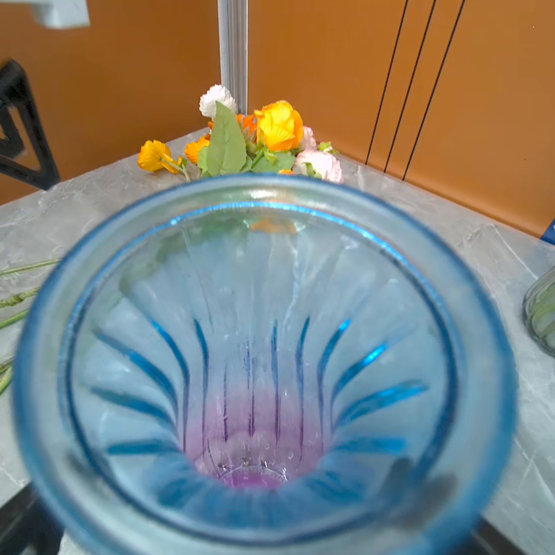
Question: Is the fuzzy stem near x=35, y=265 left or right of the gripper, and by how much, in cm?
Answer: Close to 25.4 cm to the left.

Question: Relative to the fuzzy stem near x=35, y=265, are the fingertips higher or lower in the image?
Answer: In the image, the fingertips appear lower than the fuzzy stem near x=35, y=265.

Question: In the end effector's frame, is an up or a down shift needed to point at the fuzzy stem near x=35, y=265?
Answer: Go down.

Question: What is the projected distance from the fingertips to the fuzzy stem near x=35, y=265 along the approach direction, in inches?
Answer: I'd say 13.0 in.

